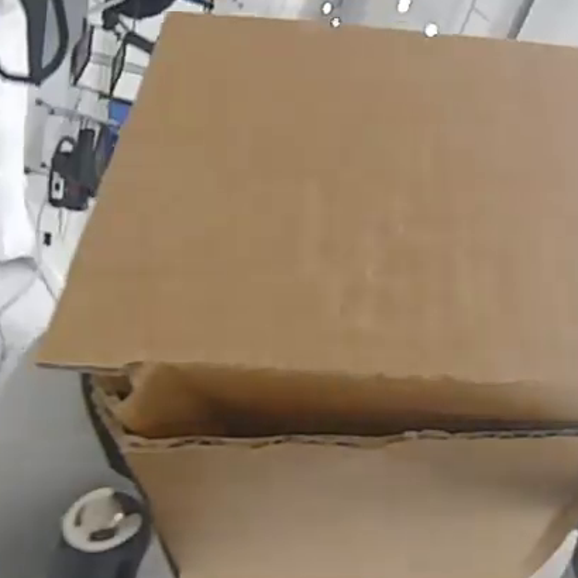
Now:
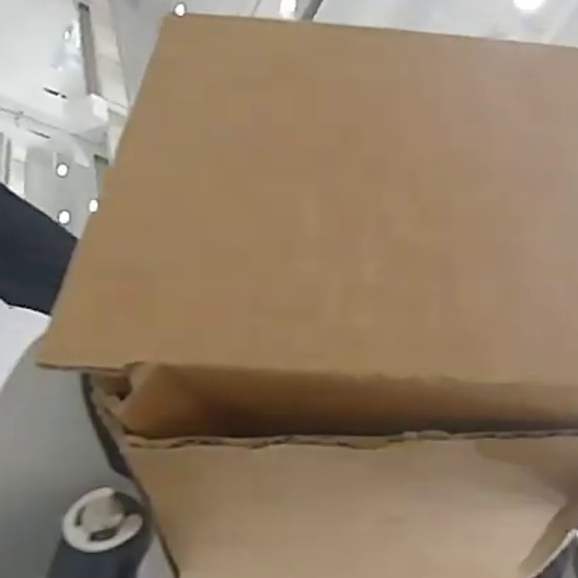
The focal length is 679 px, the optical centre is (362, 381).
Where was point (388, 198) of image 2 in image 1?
moved
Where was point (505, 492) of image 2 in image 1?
moved
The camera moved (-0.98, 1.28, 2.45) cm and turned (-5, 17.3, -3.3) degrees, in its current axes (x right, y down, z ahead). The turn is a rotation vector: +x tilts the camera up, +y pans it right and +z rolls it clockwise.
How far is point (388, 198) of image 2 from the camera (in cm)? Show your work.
Same point in image 1: it moved, so can't triangulate
Depth ≈ 9.3 cm
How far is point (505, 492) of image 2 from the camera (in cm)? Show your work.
Same point in image 1: it moved, so can't triangulate
Depth ≈ 9.9 cm
